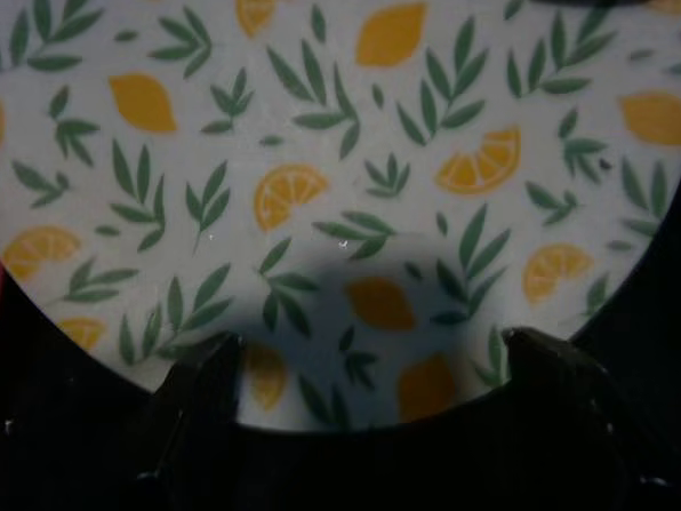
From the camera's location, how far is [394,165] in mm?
119

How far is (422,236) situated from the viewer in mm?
116

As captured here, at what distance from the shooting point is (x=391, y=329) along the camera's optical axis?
11.3 centimetres

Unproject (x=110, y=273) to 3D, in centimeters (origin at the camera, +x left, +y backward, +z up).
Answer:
(5.8, -11.5, -0.5)

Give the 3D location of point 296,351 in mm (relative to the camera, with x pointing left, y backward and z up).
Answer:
(11, -112, -23)

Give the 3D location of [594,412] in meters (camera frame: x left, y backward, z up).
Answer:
(-0.040, -0.072, -0.025)

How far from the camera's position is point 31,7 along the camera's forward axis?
0.120m

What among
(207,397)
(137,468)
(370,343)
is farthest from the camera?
(370,343)

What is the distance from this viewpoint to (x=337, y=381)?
0.110 metres

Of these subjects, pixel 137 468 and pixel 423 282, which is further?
pixel 423 282

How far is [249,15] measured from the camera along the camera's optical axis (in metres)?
0.123

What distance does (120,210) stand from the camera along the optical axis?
0.117m

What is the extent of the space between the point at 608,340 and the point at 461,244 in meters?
0.048

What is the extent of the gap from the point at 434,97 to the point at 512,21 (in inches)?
1.19

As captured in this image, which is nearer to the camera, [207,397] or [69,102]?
[207,397]

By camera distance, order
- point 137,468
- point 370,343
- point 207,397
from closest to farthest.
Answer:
point 137,468, point 207,397, point 370,343

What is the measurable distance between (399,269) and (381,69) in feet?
0.174

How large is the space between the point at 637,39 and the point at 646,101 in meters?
0.018

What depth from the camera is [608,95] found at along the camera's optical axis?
0.119 meters

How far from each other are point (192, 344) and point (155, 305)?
1.3 centimetres

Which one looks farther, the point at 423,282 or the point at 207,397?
the point at 423,282

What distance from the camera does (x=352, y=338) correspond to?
112 mm

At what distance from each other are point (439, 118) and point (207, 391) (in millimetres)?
86
